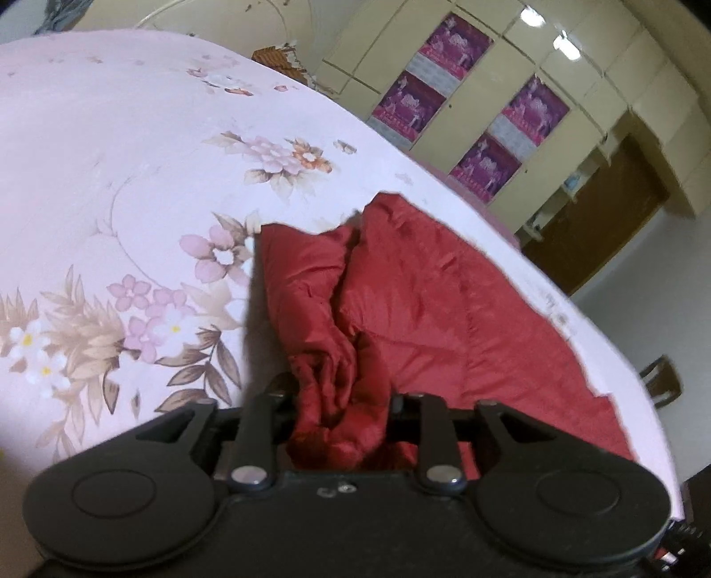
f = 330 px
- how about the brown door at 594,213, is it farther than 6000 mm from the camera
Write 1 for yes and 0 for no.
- 0
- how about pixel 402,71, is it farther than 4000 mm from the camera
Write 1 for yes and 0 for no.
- 0
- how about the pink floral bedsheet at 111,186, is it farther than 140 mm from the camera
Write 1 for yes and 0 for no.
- 1
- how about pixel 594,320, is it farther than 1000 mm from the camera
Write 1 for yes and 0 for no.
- 1
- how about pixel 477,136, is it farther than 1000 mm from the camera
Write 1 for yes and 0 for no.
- 1
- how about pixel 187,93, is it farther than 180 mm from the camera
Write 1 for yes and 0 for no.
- 1
